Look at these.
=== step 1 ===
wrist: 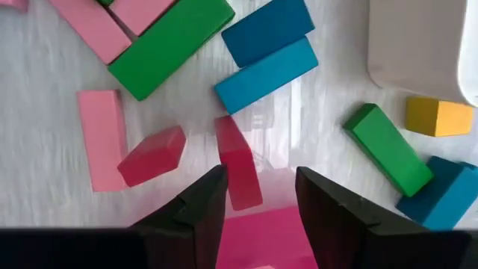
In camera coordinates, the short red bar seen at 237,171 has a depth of 112 mm.
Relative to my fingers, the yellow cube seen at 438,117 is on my right.
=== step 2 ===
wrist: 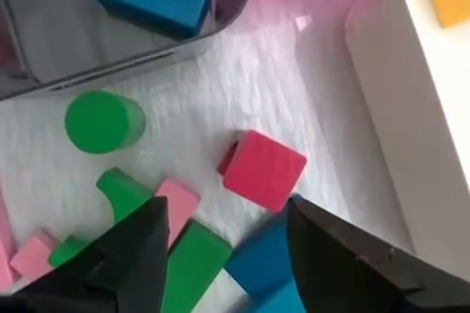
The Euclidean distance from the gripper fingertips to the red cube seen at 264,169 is 75 mm.
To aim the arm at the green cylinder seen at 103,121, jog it 52 mm to the left and 4 mm up.
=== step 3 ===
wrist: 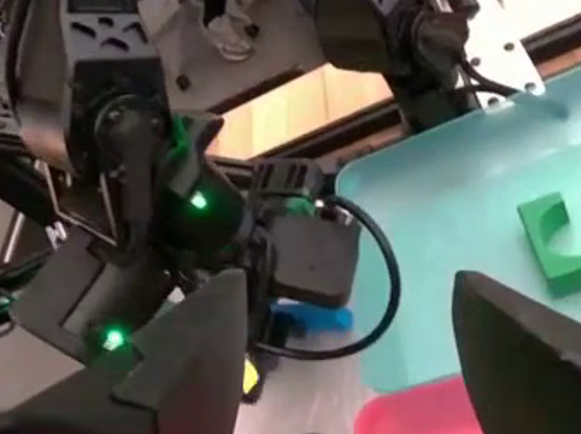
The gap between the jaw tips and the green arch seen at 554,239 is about 333 mm.
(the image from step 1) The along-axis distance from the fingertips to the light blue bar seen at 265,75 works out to 83 mm.
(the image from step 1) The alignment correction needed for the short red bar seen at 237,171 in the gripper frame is 11 mm to the left and 0 mm up.
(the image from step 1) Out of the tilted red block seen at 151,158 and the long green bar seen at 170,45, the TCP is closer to the tilted red block.
